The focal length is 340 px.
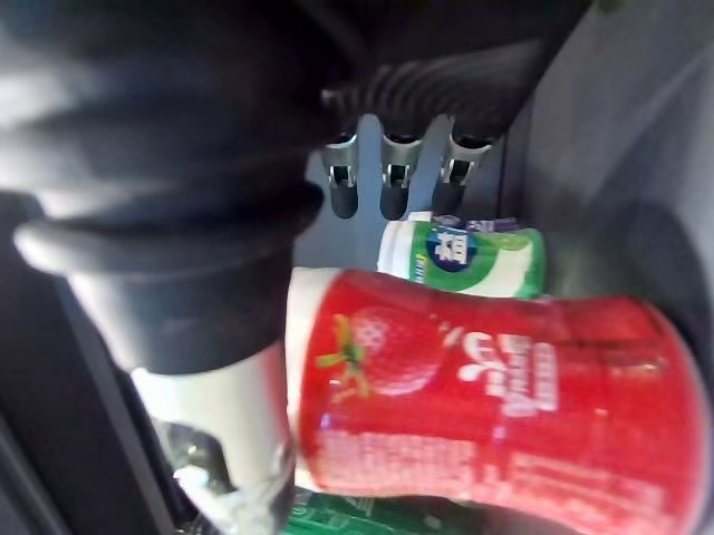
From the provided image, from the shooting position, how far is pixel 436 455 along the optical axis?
2.90 inches

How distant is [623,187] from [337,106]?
0.103 metres

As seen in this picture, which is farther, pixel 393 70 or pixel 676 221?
pixel 676 221

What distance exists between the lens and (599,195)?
0.411 feet

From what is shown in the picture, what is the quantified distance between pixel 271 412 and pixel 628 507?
0.074 m

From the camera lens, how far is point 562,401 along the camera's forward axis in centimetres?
6.9

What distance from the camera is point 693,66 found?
7.5cm

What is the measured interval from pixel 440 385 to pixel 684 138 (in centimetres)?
8.4

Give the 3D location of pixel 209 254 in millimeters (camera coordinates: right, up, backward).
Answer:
(-21, 4, -50)

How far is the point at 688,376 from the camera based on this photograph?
66mm

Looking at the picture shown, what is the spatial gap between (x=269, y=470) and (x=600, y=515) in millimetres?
69

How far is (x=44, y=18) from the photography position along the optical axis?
0.110ft

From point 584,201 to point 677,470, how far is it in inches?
4.33

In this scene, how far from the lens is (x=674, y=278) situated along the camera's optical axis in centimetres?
8.3

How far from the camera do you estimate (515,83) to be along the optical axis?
66 mm

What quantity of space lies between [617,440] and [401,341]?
46mm

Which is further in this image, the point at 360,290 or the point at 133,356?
the point at 360,290

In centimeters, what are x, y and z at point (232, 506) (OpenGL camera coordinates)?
(-2.5, -5.0, -7.4)

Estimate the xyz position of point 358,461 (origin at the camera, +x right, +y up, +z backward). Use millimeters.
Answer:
(3, -42, -78)

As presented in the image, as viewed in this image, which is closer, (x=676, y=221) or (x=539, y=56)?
(x=539, y=56)

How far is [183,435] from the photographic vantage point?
0.216ft
